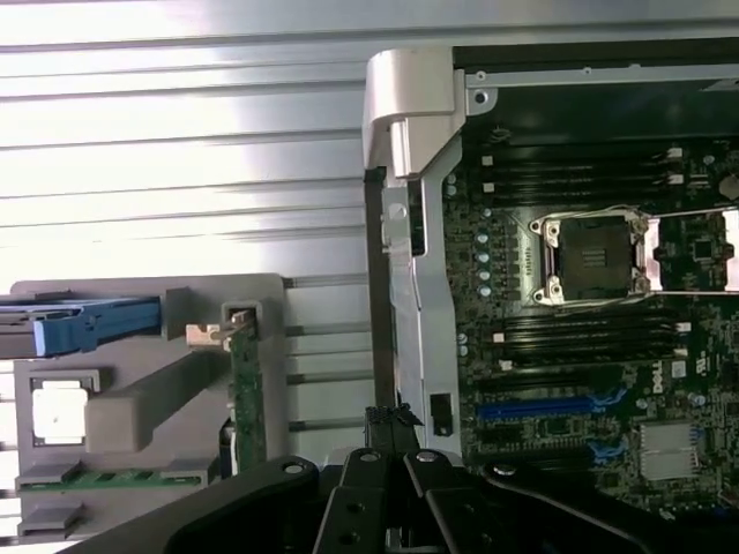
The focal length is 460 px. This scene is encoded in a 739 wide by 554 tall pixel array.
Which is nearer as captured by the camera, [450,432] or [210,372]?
[450,432]

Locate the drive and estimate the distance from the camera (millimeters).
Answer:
[80,329], 227 millimeters

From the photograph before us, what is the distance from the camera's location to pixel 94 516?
357mm

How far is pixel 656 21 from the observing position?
36.3cm

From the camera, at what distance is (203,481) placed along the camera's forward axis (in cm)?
33.9

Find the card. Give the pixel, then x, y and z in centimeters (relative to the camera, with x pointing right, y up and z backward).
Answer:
(245, 391), at (-8.1, -7.2, -30.0)

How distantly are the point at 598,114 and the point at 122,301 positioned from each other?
31.7cm

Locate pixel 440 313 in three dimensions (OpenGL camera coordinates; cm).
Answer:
(3.2, -1.4, -20.5)

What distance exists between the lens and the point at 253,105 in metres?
0.362

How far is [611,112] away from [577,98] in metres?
0.053

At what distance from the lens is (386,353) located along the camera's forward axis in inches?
13.99

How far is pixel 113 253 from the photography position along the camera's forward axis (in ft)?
1.195

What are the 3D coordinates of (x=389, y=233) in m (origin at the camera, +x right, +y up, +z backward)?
(0.010, 0.023, -0.219)

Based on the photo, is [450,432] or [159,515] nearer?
[159,515]

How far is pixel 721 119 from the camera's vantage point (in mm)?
306

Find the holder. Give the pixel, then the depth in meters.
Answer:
(139, 403), 0.228 meters

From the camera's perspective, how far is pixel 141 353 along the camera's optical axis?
35.9cm

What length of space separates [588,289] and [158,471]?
366mm

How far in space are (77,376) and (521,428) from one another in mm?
347

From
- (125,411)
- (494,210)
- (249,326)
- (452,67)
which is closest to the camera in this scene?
(452,67)
